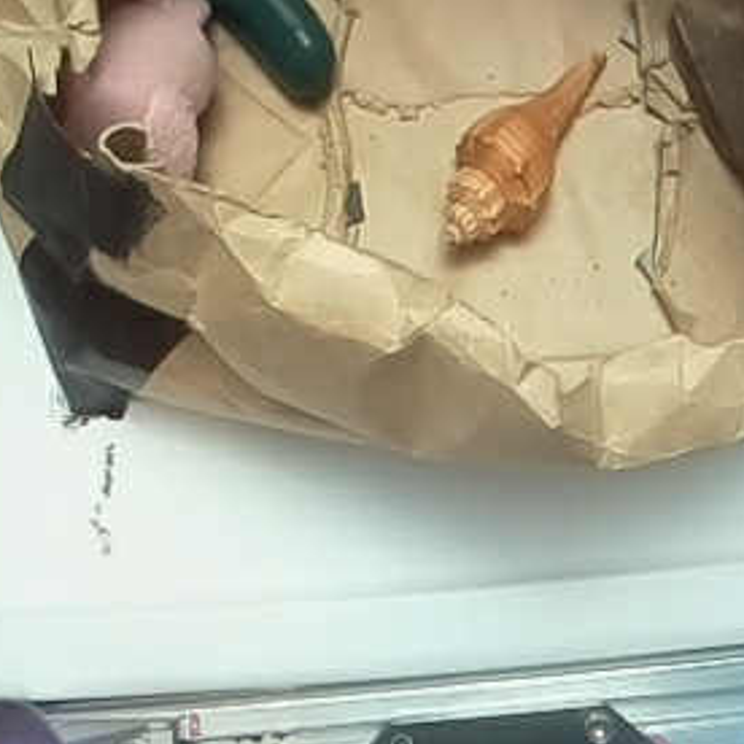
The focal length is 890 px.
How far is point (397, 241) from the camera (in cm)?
29.3
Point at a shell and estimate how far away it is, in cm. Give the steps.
Location: (521, 152)
Endpoints: (473, 126), (555, 162)
Apparent size = sqrt((555 - 473)**2 + (162 - 126)**2) = 90 px
Actual size ~ 2.8 cm
Distance = focal length * actual size / apparent size = 890 * 2.8 / 90 = 27.7 cm
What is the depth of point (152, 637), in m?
0.29
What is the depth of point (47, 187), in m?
0.18
